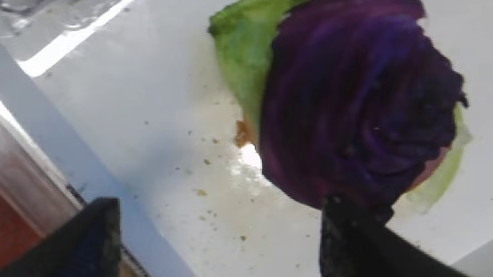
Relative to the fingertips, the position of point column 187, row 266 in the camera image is lower.
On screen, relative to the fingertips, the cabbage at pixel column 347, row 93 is higher.
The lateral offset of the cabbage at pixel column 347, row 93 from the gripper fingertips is 4.9 cm right.
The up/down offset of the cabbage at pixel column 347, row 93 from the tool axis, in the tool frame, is 2.2 cm up.
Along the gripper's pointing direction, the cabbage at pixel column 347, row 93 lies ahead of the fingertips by 5.5 cm.
